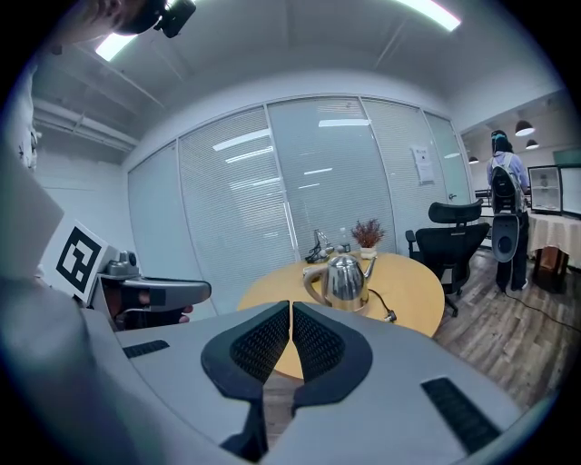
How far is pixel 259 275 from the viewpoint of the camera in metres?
1.309

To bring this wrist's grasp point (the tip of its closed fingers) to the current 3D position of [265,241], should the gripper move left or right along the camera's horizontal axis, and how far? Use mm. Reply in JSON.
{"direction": "left", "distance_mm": 240}

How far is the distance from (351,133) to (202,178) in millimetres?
1610

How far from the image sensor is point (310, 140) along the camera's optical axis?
3.885 ft

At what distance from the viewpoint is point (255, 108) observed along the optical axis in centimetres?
112.8

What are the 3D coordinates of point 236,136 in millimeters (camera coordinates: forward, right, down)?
(1169, -561, -992)

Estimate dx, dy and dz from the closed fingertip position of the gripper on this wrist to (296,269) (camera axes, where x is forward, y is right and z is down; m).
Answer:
(0.858, 0.040, 0.198)

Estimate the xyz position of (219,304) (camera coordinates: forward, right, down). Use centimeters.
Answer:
(133.6, -81.1, 79.0)

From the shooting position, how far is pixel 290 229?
127.0cm

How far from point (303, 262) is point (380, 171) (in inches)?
48.27

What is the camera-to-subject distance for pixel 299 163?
1.208 m

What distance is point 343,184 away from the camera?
1.231 meters

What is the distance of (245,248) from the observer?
1.279 metres

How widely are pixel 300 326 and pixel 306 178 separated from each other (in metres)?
1.287

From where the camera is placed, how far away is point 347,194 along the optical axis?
124.1 centimetres

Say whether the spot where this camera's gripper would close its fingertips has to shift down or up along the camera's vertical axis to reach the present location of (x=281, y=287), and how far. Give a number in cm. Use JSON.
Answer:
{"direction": "down", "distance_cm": 24.3}

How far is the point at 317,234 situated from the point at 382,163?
1.092 m

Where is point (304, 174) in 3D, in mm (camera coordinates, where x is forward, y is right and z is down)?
(1221, 120, -556)

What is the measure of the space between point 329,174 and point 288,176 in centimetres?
38.8

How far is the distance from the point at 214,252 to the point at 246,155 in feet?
3.327

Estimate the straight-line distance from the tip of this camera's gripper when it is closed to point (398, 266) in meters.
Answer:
0.779

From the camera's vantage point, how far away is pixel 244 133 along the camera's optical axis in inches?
45.90
